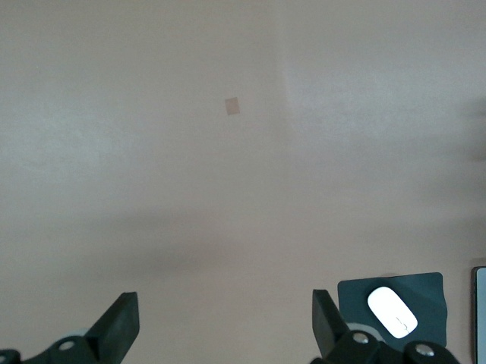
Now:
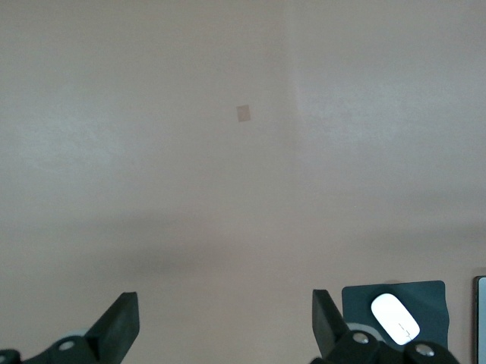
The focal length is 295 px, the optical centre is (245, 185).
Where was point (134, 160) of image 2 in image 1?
[121, 157]
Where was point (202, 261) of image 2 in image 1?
[194, 258]
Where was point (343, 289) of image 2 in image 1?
[339, 283]
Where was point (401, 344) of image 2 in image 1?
[398, 338]
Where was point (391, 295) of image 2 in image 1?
[388, 288]
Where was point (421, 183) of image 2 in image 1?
[416, 174]
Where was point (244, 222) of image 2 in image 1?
[235, 218]
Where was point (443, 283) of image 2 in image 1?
[440, 274]
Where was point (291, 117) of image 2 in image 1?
[281, 109]
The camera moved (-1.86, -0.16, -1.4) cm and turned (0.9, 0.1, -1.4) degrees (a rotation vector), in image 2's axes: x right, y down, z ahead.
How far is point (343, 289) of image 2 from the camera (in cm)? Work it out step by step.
Match in image 1: (339, 283)
Lens distortion: small
With the camera's turn undone = (339, 283) rotated by (-0.9, -0.1, 1.4) degrees = (336, 290)
Parallax in x = 336 - 343 = -7 px, too small to triangulate
Estimated depth ≈ 58.5 cm
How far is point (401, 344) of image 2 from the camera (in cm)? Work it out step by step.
Match in image 1: (398, 338)
Lens distortion: small
With the camera's turn undone = (398, 338) rotated by (-0.9, -0.1, 1.4) degrees = (395, 348)
Parallax in x = 395 - 401 = -6 px, too small to triangulate
Estimated depth ≈ 56.8 cm
